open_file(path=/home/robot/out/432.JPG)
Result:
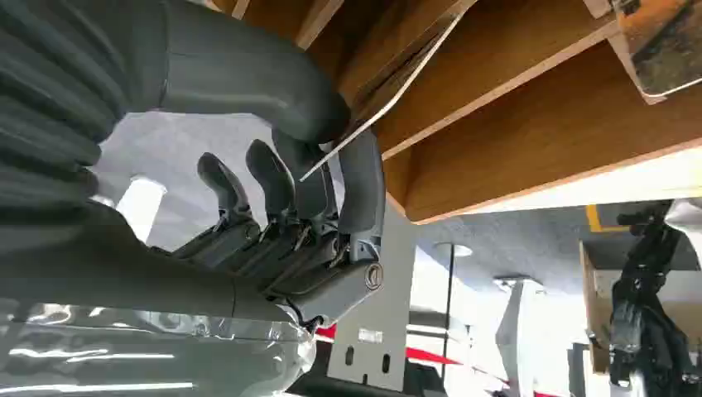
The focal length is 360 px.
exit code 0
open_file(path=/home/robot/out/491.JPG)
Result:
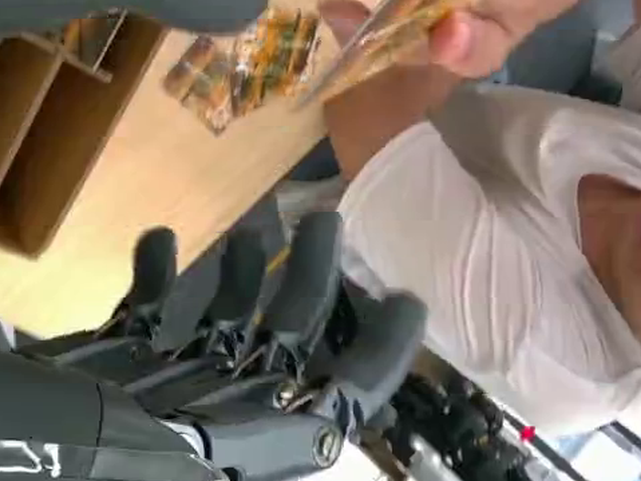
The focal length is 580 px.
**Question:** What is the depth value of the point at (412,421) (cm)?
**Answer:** 174.2

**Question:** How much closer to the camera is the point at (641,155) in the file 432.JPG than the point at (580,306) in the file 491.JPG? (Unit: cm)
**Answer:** 38.5

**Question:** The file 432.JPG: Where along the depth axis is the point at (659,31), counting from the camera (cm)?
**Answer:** 7.3

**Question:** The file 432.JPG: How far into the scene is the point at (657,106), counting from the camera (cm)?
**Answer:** 9.5

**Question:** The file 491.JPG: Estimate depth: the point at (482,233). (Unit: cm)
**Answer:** 49.4

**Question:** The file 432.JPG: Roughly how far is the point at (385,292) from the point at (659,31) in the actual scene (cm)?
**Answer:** 107.3

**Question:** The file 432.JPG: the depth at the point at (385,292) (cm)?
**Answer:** 109.8

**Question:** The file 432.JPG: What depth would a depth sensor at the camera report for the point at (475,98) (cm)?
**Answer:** 11.4

